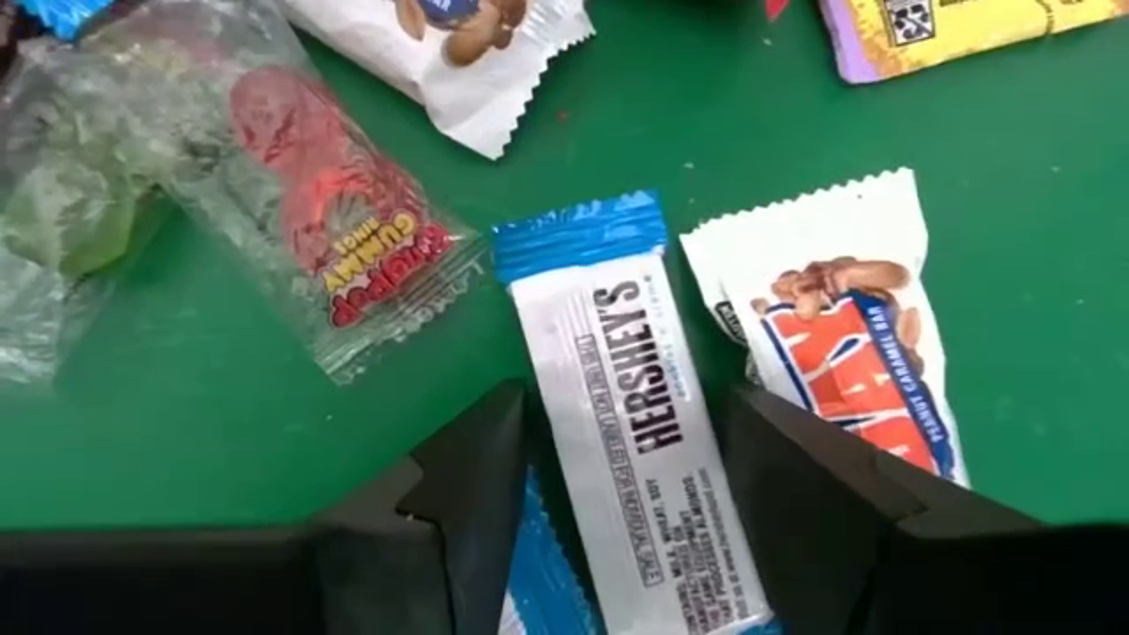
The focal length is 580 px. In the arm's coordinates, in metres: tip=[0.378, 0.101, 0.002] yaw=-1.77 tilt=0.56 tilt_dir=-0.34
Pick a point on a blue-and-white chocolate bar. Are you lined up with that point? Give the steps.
Blue-and-white chocolate bar: at (637, 440)
Spot straight below the gripper: (618, 413)
Offset right in the image ≈ 0.002 m
Offset up in the image ≈ -0.005 m
Image right, in the arm's axes = (cos(yaw), sin(yaw)) = (cos(-1.77), sin(-1.77)) = (-0.198, -0.980)
Image up, in the arm's axes = (-sin(yaw), cos(yaw)) = (0.980, -0.198)
Move = offset right × image right + offset up × image up = 0.002 × (-0.198, -0.980) + (-0.005) × (0.980, -0.198) = (-0.005, -0.001) m
Target = tip + move = (0.378, 0.101) + (-0.005, -0.001) = (0.373, 0.100) m
Length of the move = √((-0.005)² + (-0.001)²) = 0.005 m
Lined up (within 0.02 m)? 0.005 < 0.02, so yes
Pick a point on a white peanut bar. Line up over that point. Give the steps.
White peanut bar: at (847, 344)
Spot straight below the gripper: (618, 413)
Offset right in the image ≈ 0.038 m
Offset up in the image ≈ 0.011 m
Image right, in the arm's axes = (cos(yaw), sin(yaw)) = (cos(-1.77), sin(-1.77)) = (-0.198, -0.980)
Image up, in the arm's axes = (-sin(yaw), cos(yaw)) = (0.980, -0.198)
Move = offset right × image right + offset up × image up = 0.038 × (-0.198, -0.980) + 0.011 × (0.980, -0.198) = (0.003, -0.039) m
Target = tip + move = (0.378, 0.101) + (0.003, -0.039) = (0.381, 0.062) m
Length of the move = √(0.003² + (-0.039)²) = 0.039 m
Lined up before moving (within 0.02 m)? 0.039 ≥ 0.02, so no
